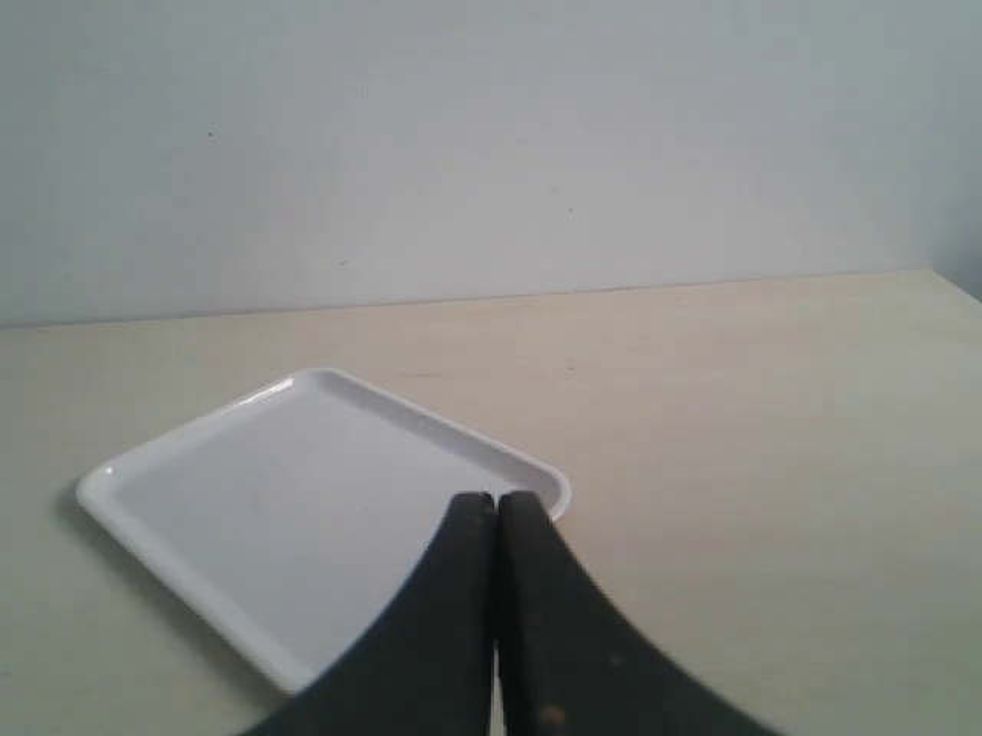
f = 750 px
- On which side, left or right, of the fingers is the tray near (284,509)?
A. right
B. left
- B
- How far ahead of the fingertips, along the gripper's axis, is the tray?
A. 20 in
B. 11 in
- B
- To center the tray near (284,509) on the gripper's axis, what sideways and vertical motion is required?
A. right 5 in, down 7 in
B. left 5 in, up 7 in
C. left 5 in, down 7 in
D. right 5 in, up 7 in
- C
